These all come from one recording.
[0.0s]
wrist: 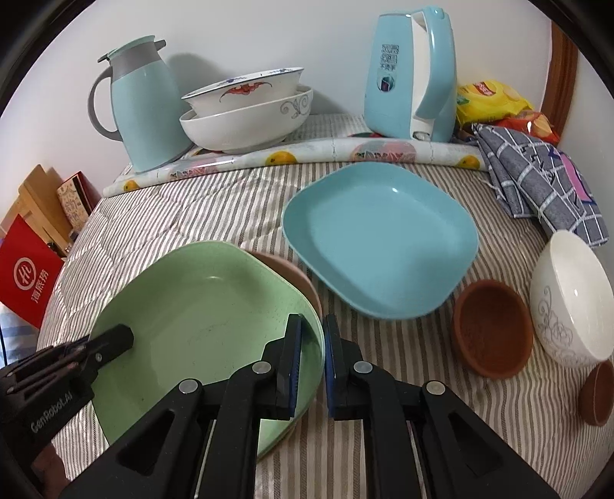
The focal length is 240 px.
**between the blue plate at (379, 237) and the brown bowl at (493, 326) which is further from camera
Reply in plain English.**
The farther one is the blue plate.

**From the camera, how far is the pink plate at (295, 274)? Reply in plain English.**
The depth is 0.144 m.

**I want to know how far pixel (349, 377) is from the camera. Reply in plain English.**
It's about 0.074 m away.

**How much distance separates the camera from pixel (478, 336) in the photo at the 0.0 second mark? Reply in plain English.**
The camera is 0.135 m from pixel (478, 336) in the photo at the 0.0 second mark.

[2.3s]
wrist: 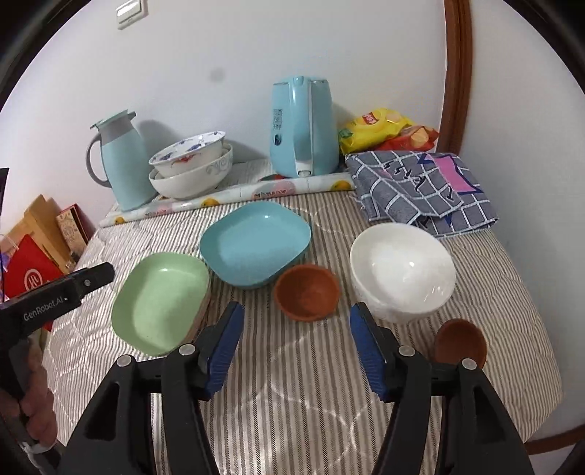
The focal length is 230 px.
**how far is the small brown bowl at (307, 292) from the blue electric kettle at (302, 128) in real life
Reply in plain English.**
Straight line: 0.243 m.

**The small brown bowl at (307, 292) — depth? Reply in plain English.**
About 0.263 m.

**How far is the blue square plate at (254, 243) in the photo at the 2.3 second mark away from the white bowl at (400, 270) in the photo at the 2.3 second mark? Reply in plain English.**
Somewhere around 0.204 m.

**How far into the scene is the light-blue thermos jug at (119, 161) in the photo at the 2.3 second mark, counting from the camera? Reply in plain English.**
I'd say 0.356 m.

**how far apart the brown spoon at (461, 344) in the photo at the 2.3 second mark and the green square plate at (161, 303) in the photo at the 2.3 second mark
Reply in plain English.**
Approximately 0.374 m.

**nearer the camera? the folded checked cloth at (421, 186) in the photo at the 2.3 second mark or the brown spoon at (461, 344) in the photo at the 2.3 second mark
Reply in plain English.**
The brown spoon is the nearer one.

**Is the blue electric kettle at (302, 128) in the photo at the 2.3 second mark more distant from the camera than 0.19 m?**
yes

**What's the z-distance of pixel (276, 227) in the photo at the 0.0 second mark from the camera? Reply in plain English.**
Around 0.213 m.

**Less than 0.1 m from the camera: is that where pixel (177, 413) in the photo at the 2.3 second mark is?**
yes

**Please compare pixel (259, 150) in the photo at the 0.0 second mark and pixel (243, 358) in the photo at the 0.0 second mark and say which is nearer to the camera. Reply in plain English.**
Pixel (243, 358) in the photo at the 0.0 second mark, I think.

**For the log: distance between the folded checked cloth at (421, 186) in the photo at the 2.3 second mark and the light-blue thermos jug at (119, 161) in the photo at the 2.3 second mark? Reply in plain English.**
I'd say 0.619 m.

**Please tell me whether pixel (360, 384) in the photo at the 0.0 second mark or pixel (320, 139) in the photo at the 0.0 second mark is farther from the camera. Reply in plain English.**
Pixel (320, 139) in the photo at the 0.0 second mark is further.

